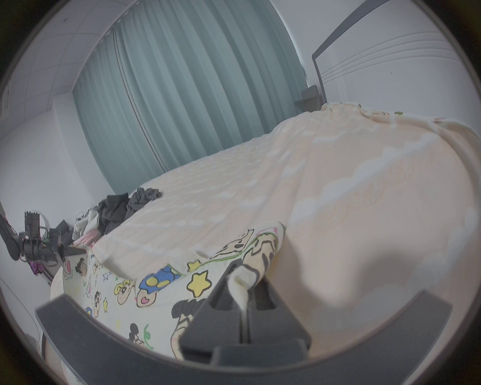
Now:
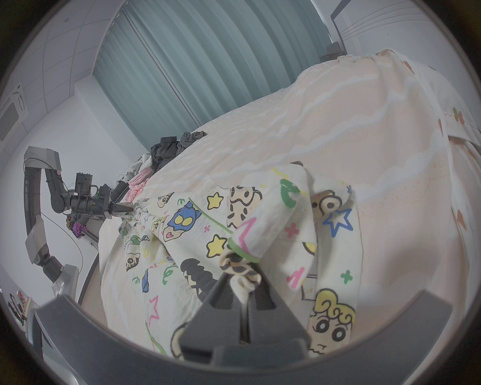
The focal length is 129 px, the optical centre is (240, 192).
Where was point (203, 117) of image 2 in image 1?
[169, 161]
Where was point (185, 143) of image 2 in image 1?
[135, 206]
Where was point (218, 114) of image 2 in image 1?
[185, 160]
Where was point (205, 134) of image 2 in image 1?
[160, 194]
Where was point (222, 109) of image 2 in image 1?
[190, 154]
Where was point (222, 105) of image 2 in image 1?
[190, 150]
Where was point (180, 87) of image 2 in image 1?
[148, 126]
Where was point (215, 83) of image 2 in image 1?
[184, 125]
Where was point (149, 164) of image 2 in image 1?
[96, 225]
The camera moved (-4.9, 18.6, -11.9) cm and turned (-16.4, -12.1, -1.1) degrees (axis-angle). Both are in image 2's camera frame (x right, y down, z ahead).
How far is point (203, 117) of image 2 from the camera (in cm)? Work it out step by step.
Match in image 1: (169, 161)
Lens distortion: too large to triangulate
Estimated depth: about 150.4 cm
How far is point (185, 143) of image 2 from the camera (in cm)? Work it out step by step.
Match in image 1: (135, 206)
Lens distortion: too large to triangulate
Estimated depth: about 71.8 cm
